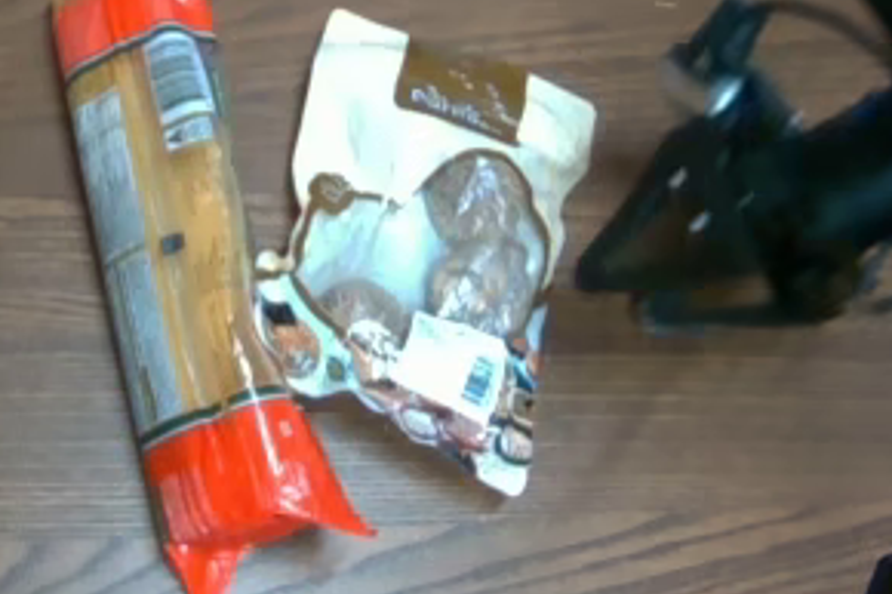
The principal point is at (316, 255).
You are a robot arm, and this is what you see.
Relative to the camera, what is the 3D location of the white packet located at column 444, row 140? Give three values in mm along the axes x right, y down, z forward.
(65, -57, 503)

